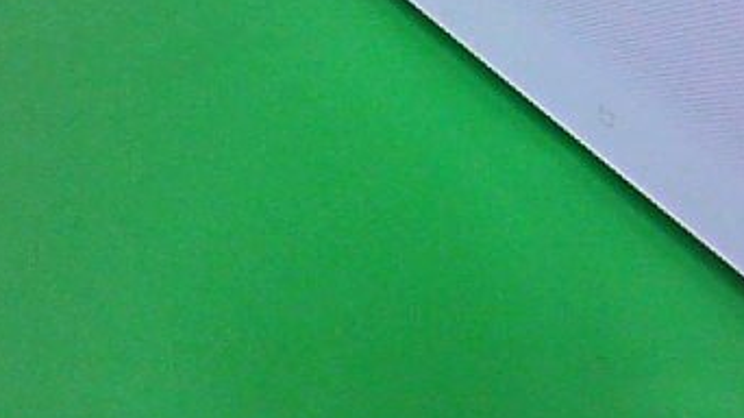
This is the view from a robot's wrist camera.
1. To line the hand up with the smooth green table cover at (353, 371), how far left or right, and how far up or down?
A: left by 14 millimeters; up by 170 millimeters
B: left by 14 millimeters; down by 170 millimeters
B
